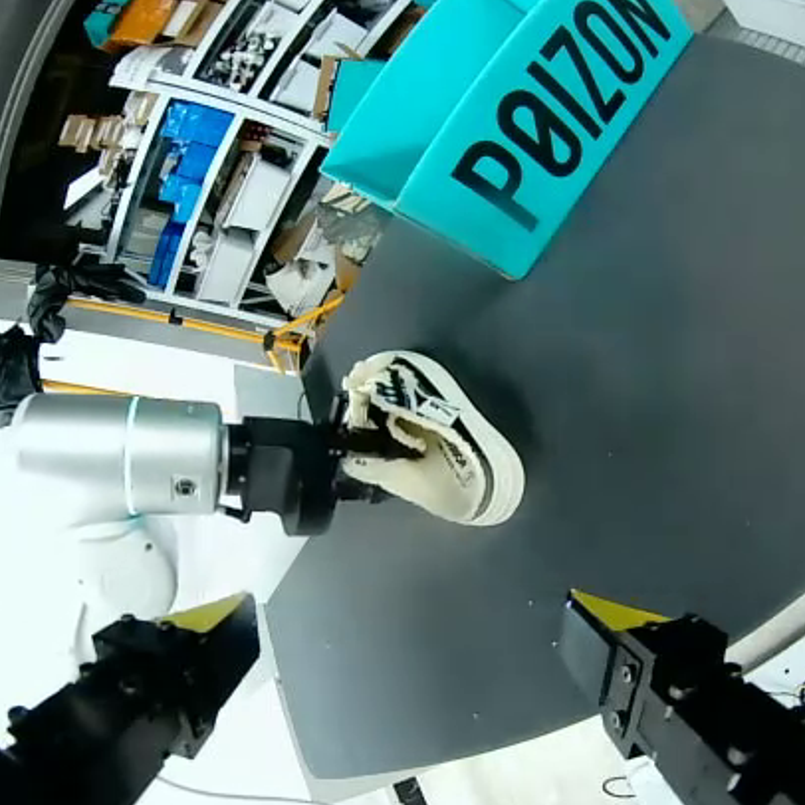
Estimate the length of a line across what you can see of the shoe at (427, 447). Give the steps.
True size ≈ 11.9 cm
Edges: (405, 499), (457, 383)
Apparent size = √((457 − 405)² + (499 − 383)²) = 127 px
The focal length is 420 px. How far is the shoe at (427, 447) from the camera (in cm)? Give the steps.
Depth = focal length × true size ÷ apparent size = 420 × 11.9 ÷ 127 = 39.4 cm
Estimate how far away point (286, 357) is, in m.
2.356
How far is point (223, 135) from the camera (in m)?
1.447
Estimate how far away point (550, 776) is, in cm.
97.3
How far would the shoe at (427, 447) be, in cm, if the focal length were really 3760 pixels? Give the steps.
Depth = focal length × true size ÷ apparent size = 3760 × 11.9 ÷ 127 = 352.3 cm
